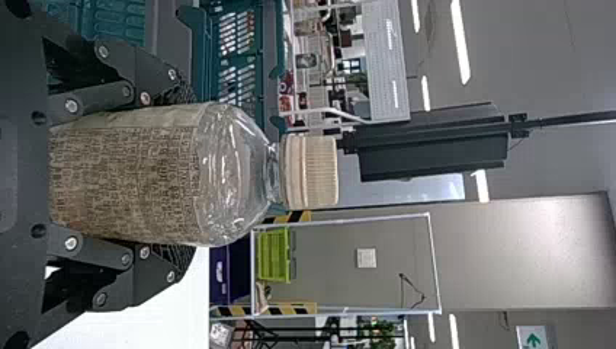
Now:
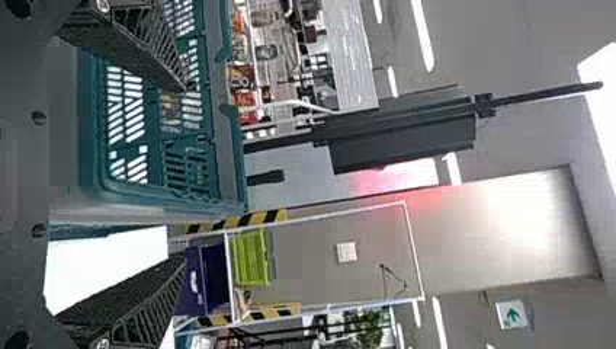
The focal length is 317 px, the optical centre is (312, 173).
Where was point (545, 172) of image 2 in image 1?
[578, 197]
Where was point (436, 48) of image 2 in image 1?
[473, 62]
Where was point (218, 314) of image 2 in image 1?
[238, 306]
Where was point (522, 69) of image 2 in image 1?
[563, 88]
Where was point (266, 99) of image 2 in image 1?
[302, 105]
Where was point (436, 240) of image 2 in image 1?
[458, 255]
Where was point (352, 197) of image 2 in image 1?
[376, 204]
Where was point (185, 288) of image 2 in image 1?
[211, 277]
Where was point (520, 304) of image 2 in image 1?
[543, 330]
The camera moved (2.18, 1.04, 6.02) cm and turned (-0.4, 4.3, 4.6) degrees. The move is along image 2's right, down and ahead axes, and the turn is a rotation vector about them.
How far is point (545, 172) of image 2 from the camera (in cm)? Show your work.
Match in image 1: (578, 197)
Lens distortion: small
With the camera's turn undone = (578, 197) rotated by (0.4, -4.3, -4.6) degrees = (541, 174)
Disparity in x = 541 − 545 = -4 px, too small to triangulate
Estimated depth ≈ 205.5 cm
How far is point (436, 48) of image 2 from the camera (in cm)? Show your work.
Match in image 1: (473, 62)
Lens distortion: small
With the camera's turn undone = (473, 62) rotated by (0.4, -4.3, -4.6) degrees = (435, 52)
Disparity in y = 52 − 48 = 4 px, too small to triangulate
Estimated depth ≈ 394.5 cm
